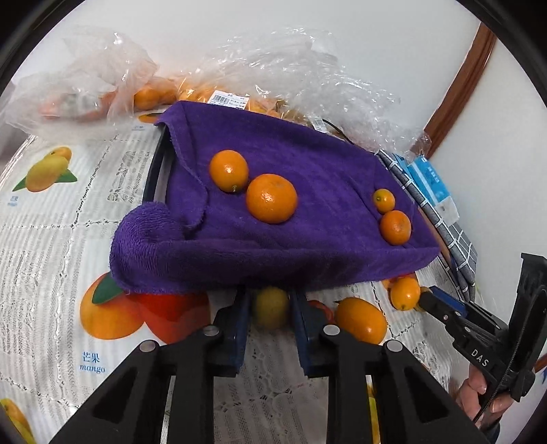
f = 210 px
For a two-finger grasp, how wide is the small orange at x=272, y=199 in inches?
around 1.6 inches
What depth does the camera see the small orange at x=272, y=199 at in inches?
around 5.8 inches
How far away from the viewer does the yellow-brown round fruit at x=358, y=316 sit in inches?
around 4.8 inches
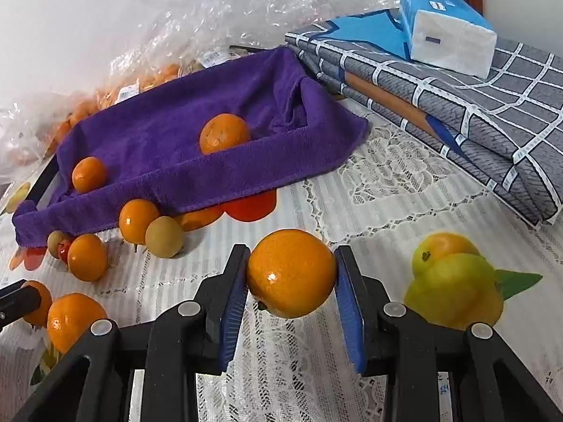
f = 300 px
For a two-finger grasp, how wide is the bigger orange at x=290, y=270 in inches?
around 1.3 inches
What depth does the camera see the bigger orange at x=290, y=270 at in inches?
around 3.8 inches
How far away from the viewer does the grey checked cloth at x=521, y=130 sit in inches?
around 5.9 inches
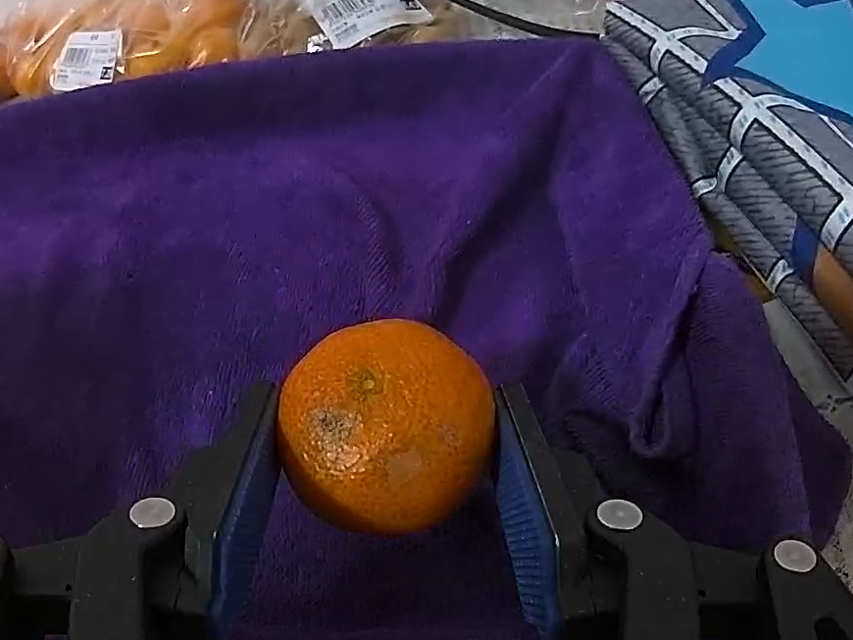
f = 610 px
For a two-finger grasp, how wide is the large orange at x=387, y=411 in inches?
around 1.5 inches
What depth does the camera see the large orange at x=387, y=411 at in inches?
around 3.8 inches
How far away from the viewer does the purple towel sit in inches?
around 8.1 inches
